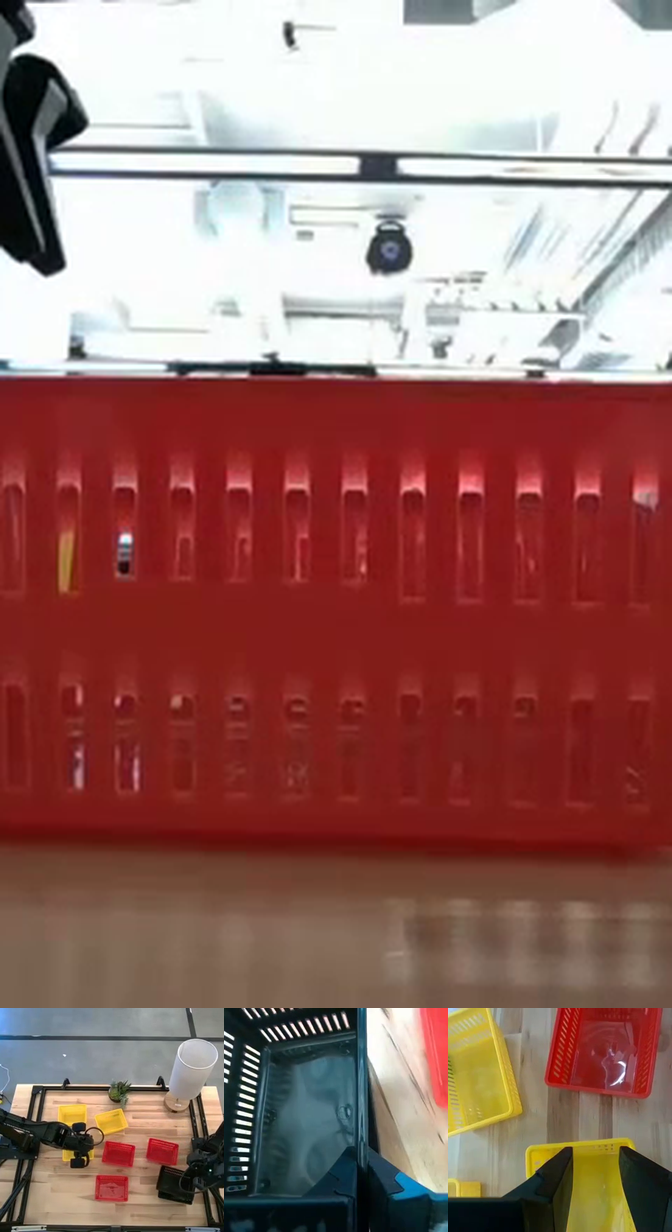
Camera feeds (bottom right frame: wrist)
<question>up or down in the cam view to aim at the yellow basket @ (x=594, y=1195)
Answer in a sentence.</question>
<answer>To be aimed dead at the yellow basket @ (x=594, y=1195), I should move in my camera view down.</answer>
<question>What forward advance puts the fingertips level with the yellow basket @ (x=594, y=1195)? Answer in a sentence.</question>
<answer>The fingertips would come level with the yellow basket @ (x=594, y=1195) after a forward move of 11.1 centimetres.</answer>
